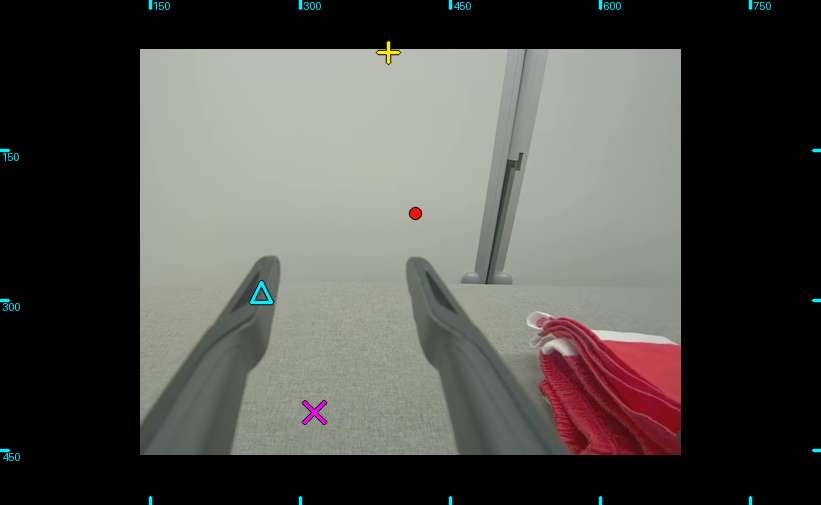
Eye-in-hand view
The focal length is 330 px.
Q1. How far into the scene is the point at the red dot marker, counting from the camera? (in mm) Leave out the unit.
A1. 722

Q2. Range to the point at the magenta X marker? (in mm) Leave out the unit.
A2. 252

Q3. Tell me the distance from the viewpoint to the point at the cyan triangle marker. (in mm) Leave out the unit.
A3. 80

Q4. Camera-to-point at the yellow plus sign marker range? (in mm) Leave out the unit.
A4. 593

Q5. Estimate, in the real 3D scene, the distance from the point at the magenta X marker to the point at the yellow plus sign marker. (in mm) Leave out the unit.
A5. 599

